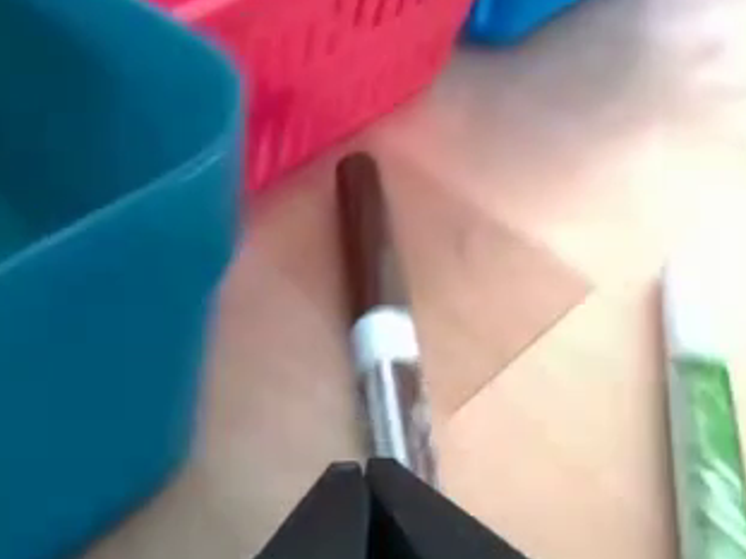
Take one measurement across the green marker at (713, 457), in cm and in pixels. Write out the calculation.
Actual span ≈ 1.0 cm
Edge pixels: (673, 463), (742, 454)
Span in pixels = sqrt((742 - 673)^2 + (463 - 454)^2) = 70 px
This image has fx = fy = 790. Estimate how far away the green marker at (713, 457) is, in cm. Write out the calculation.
Distance from the camera = focal length * actual span / span in pixels = 790 * 1.0 / 70 = 11.3 cm
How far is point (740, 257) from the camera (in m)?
0.167
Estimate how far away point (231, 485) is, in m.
0.130
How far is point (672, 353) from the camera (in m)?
0.144
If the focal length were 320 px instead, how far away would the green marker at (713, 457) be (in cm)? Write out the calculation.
Distance from the camera = focal length * actual span / span in pixels = 320 * 1.0 / 70 = 4.6 cm
